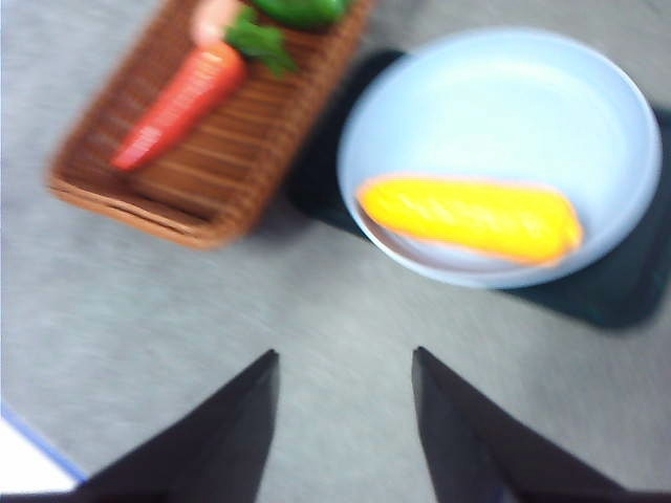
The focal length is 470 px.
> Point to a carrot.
(x=179, y=100)
